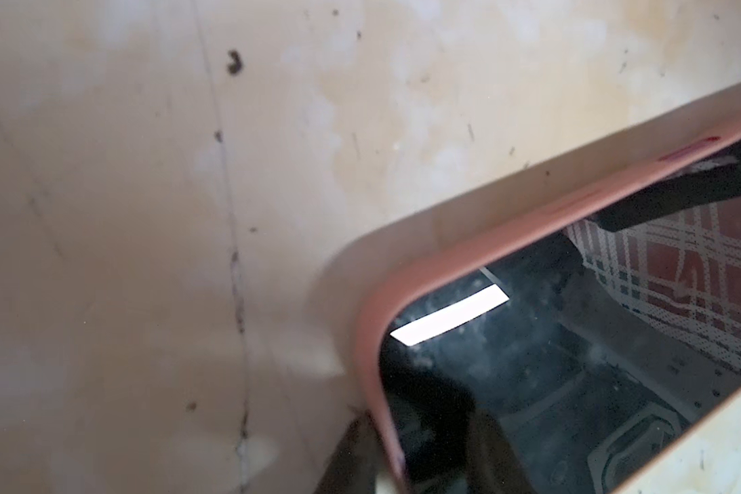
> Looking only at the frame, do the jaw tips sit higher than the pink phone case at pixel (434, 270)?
No.
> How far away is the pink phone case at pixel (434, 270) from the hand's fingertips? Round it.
Around 0.03 meters, I'd say.
